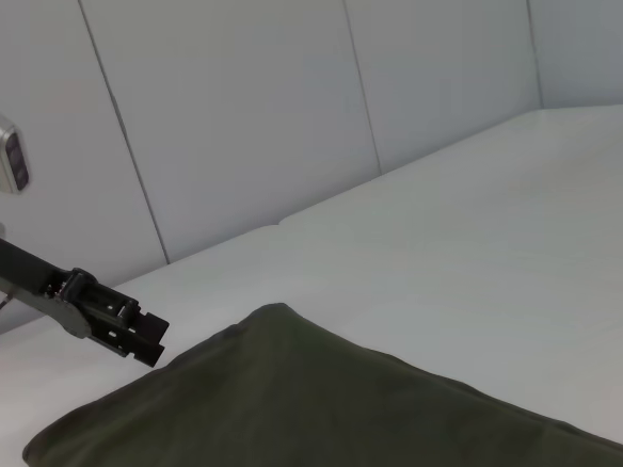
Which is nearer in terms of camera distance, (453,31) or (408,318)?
(408,318)

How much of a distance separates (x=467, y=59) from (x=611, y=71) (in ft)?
0.75

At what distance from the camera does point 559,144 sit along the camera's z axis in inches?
36.96

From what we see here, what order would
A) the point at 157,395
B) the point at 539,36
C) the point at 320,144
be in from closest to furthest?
1. the point at 157,395
2. the point at 320,144
3. the point at 539,36

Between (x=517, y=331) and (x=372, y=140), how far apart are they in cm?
60.8

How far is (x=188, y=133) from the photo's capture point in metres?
0.87

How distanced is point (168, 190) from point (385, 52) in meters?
0.41

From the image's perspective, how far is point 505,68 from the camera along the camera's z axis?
45.34 inches

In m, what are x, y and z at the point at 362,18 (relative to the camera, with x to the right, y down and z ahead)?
(0.077, -0.326, 0.987)

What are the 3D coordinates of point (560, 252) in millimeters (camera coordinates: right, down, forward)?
(223, 17, 583)

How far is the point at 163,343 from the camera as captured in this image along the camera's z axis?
0.61 m

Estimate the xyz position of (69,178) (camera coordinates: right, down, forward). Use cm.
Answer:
(-29.8, -6.8, 80.1)

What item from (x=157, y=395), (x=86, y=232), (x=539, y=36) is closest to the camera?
(x=157, y=395)

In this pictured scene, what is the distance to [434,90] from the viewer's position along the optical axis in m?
1.08

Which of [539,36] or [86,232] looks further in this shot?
[539,36]

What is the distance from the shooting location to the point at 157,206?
2.826ft

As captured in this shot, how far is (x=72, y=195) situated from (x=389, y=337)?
48.4 cm

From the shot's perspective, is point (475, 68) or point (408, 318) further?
point (475, 68)

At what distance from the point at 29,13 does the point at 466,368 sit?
634mm

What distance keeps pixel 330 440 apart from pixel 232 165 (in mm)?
572

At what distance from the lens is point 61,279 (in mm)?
478

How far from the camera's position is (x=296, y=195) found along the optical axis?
971 mm

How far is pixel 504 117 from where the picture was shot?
1.17 meters
